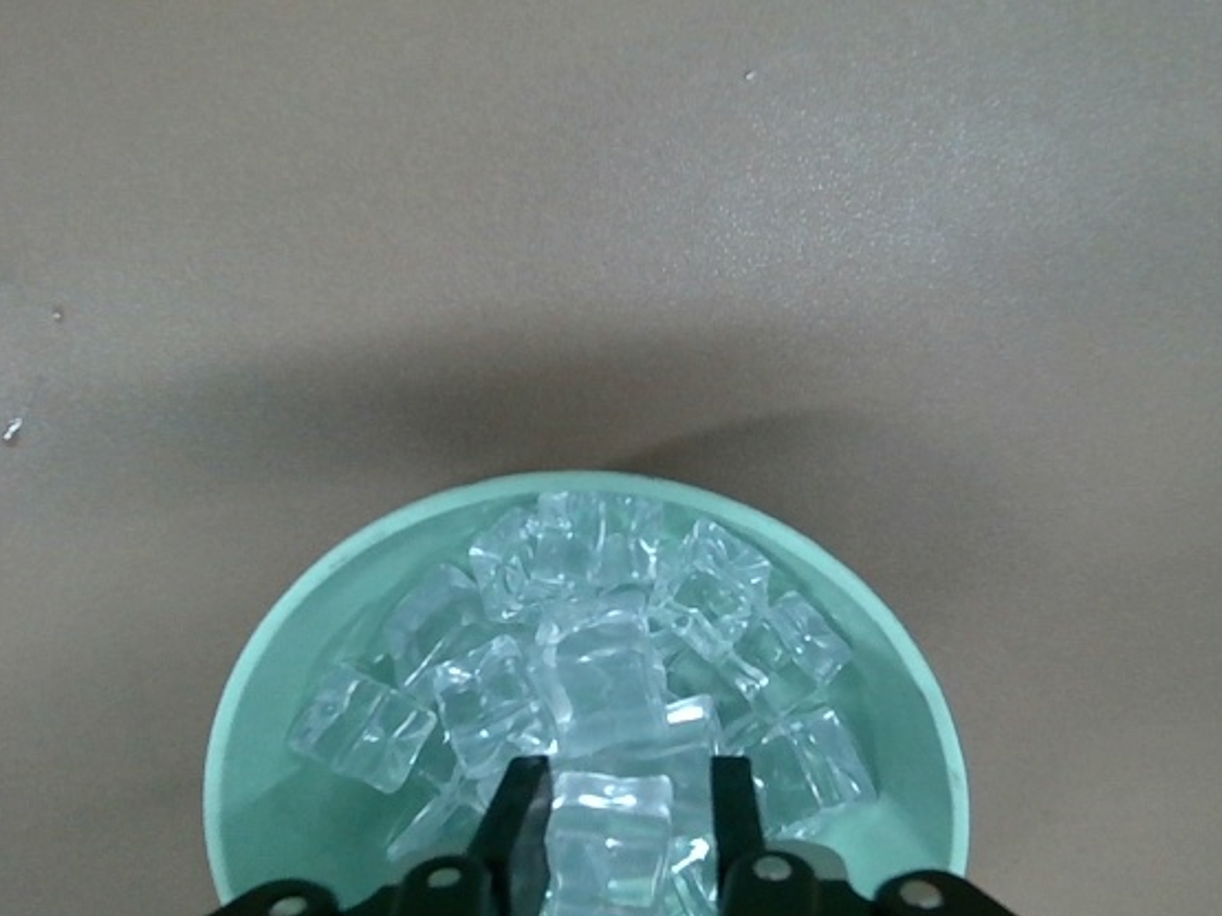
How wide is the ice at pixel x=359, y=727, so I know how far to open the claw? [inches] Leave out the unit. 0.9
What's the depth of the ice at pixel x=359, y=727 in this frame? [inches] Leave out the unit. 6.6
